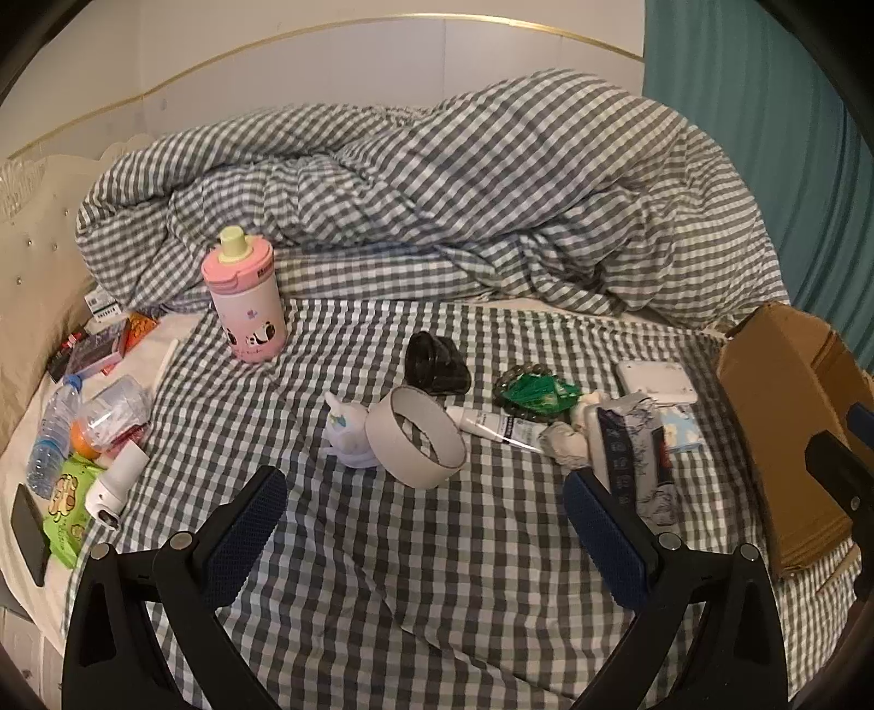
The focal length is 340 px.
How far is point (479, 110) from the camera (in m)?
0.285
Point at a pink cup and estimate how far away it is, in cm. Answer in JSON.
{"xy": [238, 270], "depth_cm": 28.9}
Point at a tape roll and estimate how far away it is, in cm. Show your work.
Position in the image: (396, 452)
Edges: (382, 398), (445, 479)
Size in the image = sqrt((445 - 382)^2 + (479 - 398)^2) = 103 px
Real size: about 7.4 cm
Distance from the camera = focal length * real size / size in the image = 340 * 7.4 / 103 = 24.4 cm
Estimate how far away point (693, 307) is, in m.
0.355
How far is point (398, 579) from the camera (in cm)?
21.8
